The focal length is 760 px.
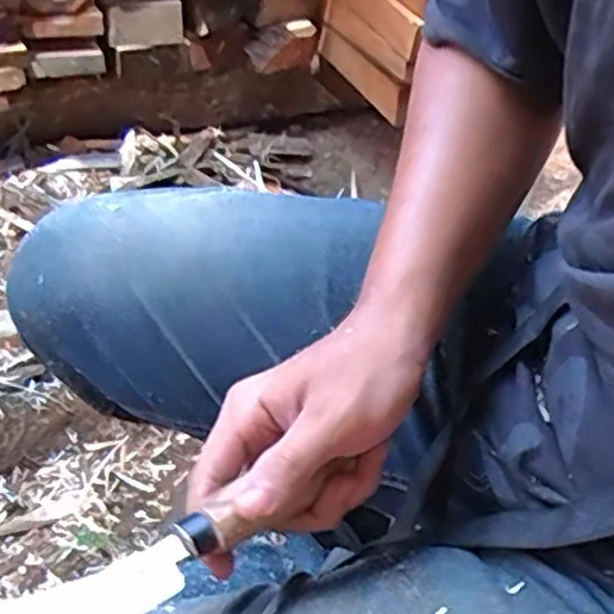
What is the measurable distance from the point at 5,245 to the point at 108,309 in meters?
0.877

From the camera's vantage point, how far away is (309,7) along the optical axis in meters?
1.394

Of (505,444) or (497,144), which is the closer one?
(505,444)

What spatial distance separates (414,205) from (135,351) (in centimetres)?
18.5

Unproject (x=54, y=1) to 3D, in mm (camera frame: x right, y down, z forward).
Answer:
(-367, -440, 1123)

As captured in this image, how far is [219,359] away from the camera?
0.430 metres

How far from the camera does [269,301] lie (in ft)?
1.399

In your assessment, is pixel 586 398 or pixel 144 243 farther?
pixel 144 243

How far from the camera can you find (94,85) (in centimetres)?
126.8

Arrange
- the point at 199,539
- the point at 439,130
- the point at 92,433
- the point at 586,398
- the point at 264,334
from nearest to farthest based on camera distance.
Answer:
the point at 199,539, the point at 586,398, the point at 439,130, the point at 264,334, the point at 92,433

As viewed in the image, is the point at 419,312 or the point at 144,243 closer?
the point at 419,312

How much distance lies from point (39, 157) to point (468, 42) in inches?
43.50

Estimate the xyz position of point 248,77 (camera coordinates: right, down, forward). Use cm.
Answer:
(-10.9, -41.9, 142.5)

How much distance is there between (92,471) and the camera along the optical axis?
42.25 inches

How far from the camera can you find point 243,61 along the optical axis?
1.394 m

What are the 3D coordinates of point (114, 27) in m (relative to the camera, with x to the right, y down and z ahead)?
(-0.299, -0.432, 1.204)

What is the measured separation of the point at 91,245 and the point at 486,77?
9.26 inches

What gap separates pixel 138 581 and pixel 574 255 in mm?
219

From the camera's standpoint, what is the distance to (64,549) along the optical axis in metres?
0.998

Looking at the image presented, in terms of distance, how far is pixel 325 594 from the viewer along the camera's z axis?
0.316 meters

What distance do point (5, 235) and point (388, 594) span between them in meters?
1.083

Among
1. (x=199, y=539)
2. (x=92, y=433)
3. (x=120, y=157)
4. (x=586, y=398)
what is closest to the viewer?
(x=199, y=539)

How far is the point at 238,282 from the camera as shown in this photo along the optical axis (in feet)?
1.417
